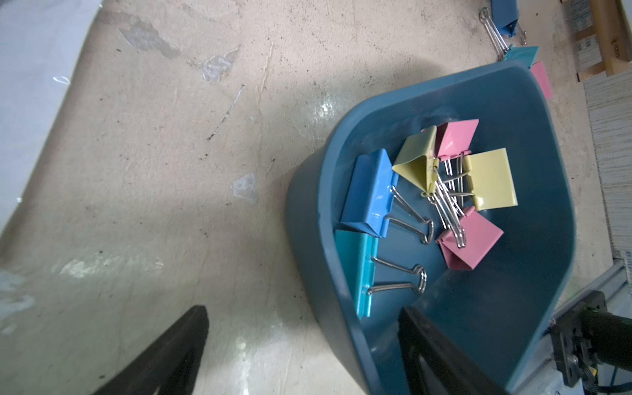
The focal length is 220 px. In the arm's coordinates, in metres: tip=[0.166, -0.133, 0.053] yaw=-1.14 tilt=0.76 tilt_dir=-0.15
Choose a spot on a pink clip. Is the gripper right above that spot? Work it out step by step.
Pink clip: at (455, 133)
Going straight down, the gripper lands at: (279, 293)
Gap right in the picture: about 0.147 m
Gap up in the picture: about 0.111 m
Picture right, in the arm's axes = (cos(yaw), sin(yaw)) = (cos(-1.14), sin(-1.14)) = (0.418, -0.909)
Picture up, in the arm's axes = (-sin(yaw), cos(yaw)) = (0.909, 0.418)
Move = gap right * picture right + gap up * picture up = 0.147 * (0.418, -0.909) + 0.111 * (0.909, 0.418) = (0.162, -0.087) m
Goal = tip + move = (0.166, -0.133) + (0.162, -0.087) = (0.328, -0.220) m
Distance to move = sqrt(0.162^2 + (-0.087)^2) = 0.184 m
Lined up (within 0.02 m)? 0.184 >= 0.02, so no
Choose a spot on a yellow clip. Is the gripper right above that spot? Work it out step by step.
Yellow clip: at (415, 165)
Going straight down, the gripper lands at: (279, 293)
Gap right in the picture: about 0.095 m
Gap up in the picture: about 0.079 m
Picture right, in the arm's axes = (cos(yaw), sin(yaw)) = (cos(-1.14), sin(-1.14)) = (0.418, -0.909)
Picture up, in the arm's axes = (-sin(yaw), cos(yaw)) = (0.909, 0.418)
Move = gap right * picture right + gap up * picture up = 0.095 * (0.418, -0.909) + 0.079 * (0.909, 0.418) = (0.112, -0.053) m
Goal = tip + move = (0.166, -0.133) + (0.112, -0.053) = (0.278, -0.186) m
Distance to move = sqrt(0.112^2 + (-0.053)^2) = 0.124 m
Lined up (within 0.02 m)? 0.124 >= 0.02, so no
